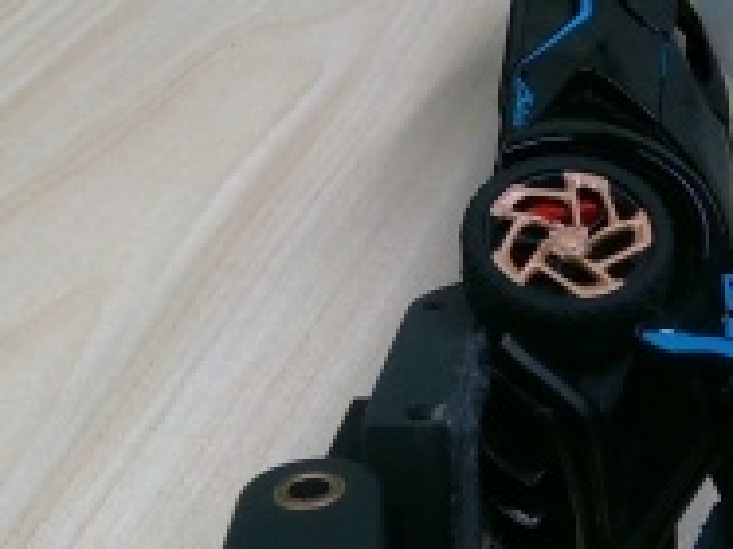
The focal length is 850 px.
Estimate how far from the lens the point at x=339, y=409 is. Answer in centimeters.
15.1 cm from the camera.
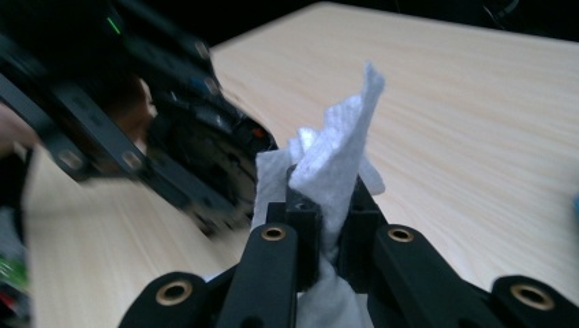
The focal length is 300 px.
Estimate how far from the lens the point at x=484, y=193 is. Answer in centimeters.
22.7 cm from the camera.
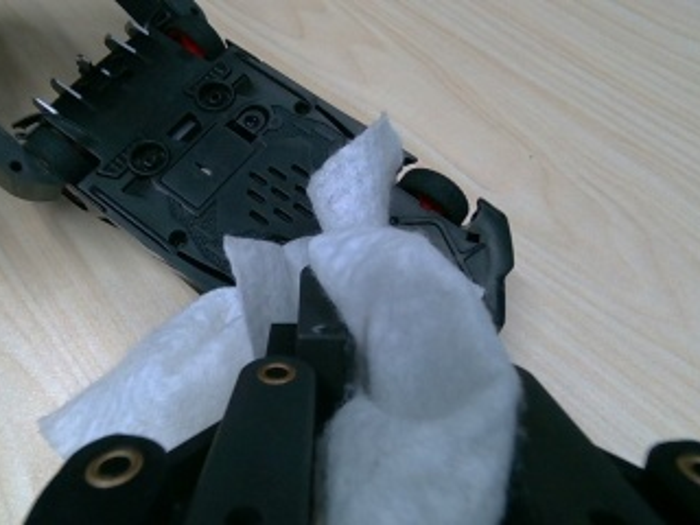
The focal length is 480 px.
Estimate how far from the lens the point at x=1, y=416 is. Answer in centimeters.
12.3 cm from the camera.
